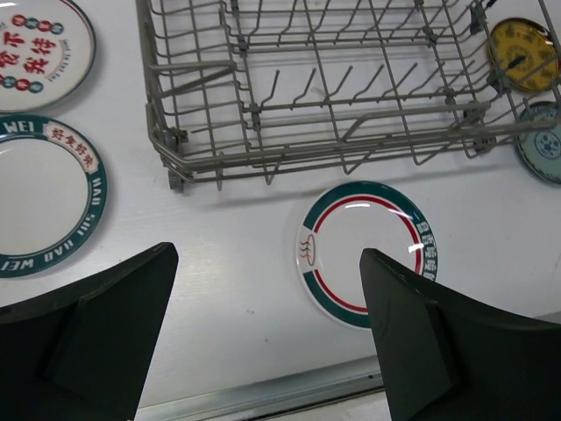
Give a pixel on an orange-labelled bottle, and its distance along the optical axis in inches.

I'd need a view that shows the orange-labelled bottle, and this one doesn't.

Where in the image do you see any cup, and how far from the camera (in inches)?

I can't see the cup here.

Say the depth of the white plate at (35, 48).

18.1 inches

